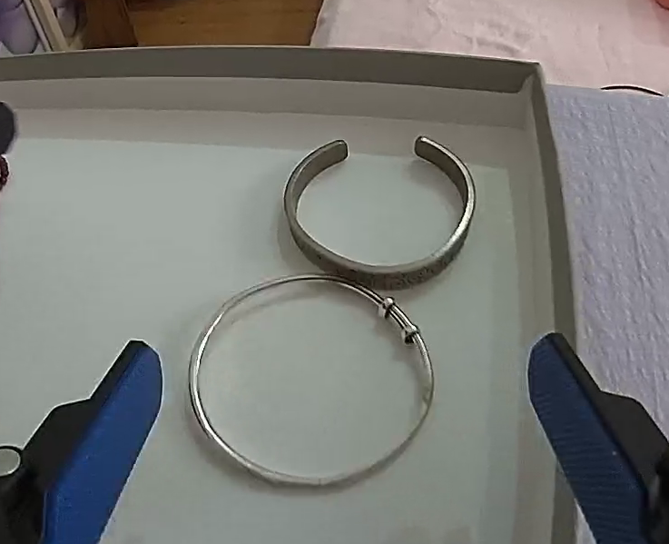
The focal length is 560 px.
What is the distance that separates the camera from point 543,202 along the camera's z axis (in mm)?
175

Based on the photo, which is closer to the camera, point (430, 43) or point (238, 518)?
point (238, 518)

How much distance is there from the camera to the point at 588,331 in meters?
0.171

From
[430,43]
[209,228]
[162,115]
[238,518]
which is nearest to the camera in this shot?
[238,518]

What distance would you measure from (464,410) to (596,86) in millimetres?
658

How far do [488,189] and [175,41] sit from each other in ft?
5.174

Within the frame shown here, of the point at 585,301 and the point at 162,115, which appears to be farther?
the point at 162,115

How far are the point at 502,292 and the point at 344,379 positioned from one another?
58mm

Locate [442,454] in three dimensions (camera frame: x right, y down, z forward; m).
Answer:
(0.030, 0.053, 0.153)

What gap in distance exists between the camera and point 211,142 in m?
0.229

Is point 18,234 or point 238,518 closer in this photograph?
point 238,518

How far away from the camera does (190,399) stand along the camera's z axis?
16.9cm

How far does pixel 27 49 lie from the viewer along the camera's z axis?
52.65 inches

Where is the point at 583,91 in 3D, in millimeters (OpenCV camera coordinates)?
(114, -80, 228)

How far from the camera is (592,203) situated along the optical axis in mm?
198

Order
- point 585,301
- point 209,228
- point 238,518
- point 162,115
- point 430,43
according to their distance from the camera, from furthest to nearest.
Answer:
point 430,43
point 162,115
point 209,228
point 585,301
point 238,518

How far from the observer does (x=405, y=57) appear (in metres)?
0.206

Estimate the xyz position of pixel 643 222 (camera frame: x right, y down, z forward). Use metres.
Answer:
(0.118, -0.016, 0.191)

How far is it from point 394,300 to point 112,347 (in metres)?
0.097

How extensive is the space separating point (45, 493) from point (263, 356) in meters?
0.107

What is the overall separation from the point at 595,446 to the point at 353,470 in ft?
0.271

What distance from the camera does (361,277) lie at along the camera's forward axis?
18.2 centimetres

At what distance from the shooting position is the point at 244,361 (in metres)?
0.174
